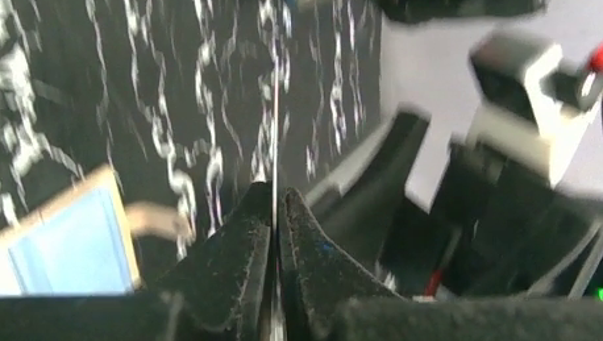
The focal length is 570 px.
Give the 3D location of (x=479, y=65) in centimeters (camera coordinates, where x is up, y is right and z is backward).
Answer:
(5.4, 9.1, -28.9)

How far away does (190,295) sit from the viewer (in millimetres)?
78

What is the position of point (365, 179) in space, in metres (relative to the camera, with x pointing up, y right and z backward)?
(-0.005, 0.037, -0.336)

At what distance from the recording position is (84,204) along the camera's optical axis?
14.61 inches

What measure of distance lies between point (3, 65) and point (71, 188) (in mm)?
95

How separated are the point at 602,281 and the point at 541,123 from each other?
0.385ft

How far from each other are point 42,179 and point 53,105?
0.046 m

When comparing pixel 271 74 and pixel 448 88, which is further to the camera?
pixel 448 88

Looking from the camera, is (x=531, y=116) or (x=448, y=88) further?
(x=448, y=88)

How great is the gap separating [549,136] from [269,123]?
1.002ft

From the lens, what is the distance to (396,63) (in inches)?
31.10

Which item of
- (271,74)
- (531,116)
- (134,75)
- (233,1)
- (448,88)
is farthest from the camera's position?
(448,88)

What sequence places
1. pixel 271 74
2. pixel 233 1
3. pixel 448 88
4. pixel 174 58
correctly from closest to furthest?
pixel 174 58
pixel 233 1
pixel 271 74
pixel 448 88

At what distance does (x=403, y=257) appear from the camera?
0.347 m

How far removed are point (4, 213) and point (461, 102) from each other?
606 mm

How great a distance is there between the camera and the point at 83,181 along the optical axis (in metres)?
0.369

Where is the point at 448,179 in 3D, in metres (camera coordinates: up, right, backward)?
(-0.005, 0.084, -0.333)

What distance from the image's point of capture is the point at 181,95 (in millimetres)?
428

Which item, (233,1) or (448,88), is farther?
(448,88)

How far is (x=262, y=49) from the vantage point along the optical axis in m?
0.505

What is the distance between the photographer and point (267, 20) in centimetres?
50.0

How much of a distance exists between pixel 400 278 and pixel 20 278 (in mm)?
227

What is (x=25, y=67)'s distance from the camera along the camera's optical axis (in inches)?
12.18
